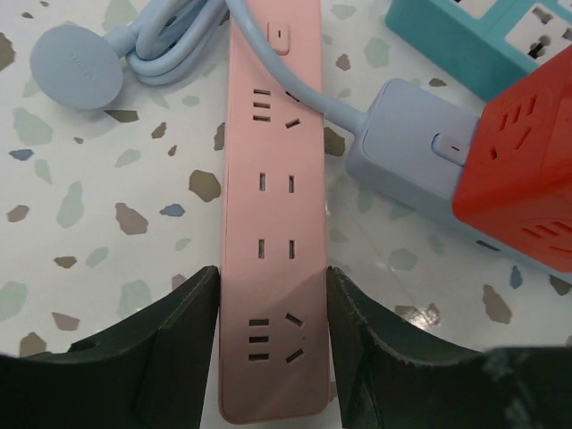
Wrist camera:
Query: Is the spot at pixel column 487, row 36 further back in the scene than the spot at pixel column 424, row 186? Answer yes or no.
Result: Yes
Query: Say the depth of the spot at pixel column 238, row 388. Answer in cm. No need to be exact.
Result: Close to 13 centimetres.
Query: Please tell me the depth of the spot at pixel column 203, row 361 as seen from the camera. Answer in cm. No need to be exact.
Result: Depth: 11 centimetres.
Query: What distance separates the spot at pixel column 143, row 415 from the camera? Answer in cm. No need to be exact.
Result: 7 centimetres or so.
